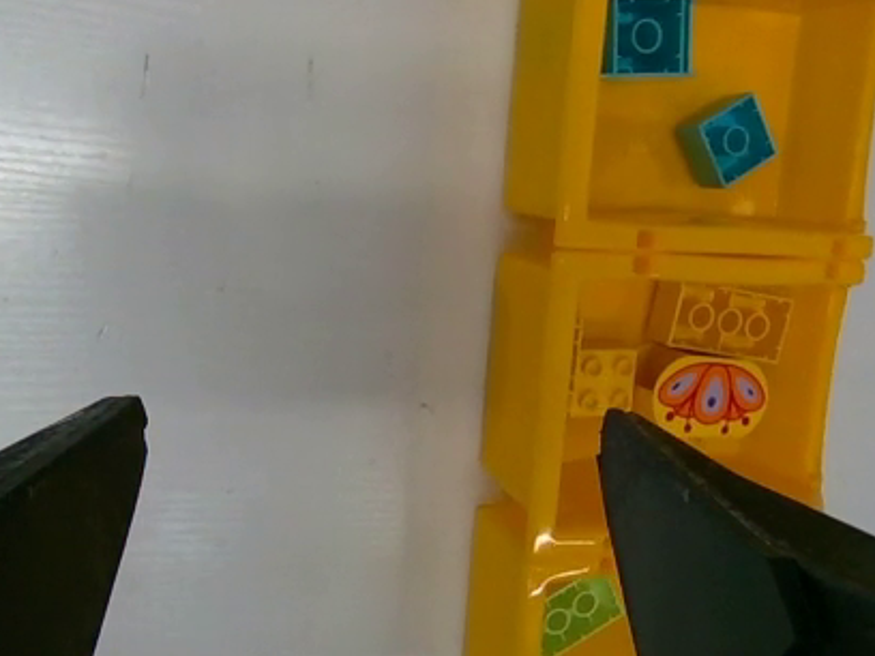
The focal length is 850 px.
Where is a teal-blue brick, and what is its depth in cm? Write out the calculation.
Position in the image: (728, 140)
Edge pixels: (686, 158), (766, 126)
Span in the image = √((766 - 686)² + (158 - 126)²) = 86 px
Real span ≈ 3.7 cm
Distance from the camera = focal length · real span / span in the image = 850 · 3.7 / 86 = 36.6 cm
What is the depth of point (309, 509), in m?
0.378
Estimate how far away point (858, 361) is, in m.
0.451
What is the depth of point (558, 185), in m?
0.302
